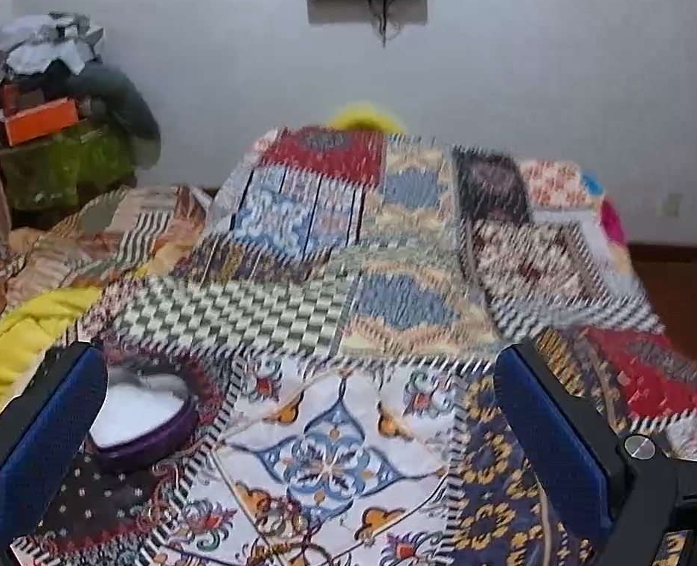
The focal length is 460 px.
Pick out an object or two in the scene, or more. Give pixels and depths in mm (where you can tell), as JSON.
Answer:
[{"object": "tangled bracelets", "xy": [293, 555]}, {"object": "tin", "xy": [152, 417], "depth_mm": 347}]

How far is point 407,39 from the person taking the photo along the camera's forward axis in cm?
140.1

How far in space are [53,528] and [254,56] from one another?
1.630 m

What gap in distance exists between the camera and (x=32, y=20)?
1298 mm

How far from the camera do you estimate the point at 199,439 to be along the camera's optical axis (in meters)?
0.361

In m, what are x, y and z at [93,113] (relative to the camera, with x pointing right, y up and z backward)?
(-0.966, 0.628, -1.466)

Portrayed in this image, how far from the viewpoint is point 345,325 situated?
46.3 cm

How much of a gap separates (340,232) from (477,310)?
297mm

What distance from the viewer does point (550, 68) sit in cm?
135.2

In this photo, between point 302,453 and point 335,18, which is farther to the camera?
point 335,18

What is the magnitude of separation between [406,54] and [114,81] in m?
1.101

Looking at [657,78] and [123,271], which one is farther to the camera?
[657,78]

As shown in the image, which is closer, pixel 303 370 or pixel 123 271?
pixel 303 370

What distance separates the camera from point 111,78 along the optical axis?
145.0 cm

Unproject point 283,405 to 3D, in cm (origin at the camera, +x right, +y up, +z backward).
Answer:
(-5.4, -10.8, -39.0)

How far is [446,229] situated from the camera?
2.514ft

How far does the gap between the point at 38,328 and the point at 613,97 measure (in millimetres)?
1763

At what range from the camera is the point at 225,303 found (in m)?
0.510
